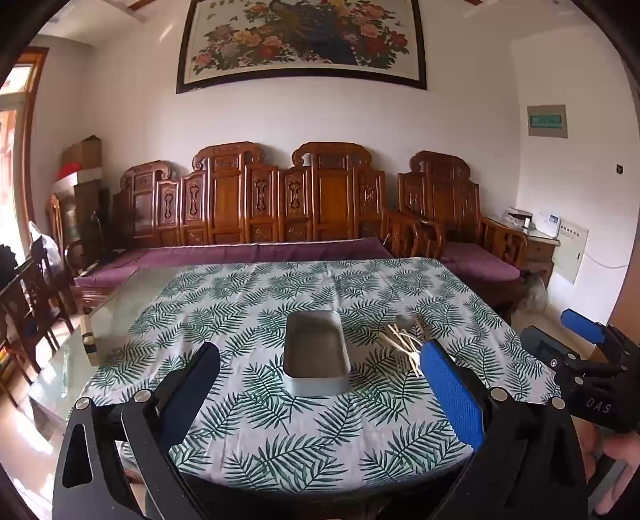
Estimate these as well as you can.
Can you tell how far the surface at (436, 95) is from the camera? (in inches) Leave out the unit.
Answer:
55.8
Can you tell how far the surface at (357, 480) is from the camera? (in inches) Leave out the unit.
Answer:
9.8
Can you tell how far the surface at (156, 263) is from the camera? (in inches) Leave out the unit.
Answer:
49.4
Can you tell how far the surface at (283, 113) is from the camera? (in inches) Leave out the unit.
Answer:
57.1
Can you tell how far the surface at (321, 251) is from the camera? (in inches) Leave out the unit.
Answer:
54.8
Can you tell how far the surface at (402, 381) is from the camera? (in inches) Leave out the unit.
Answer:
17.1
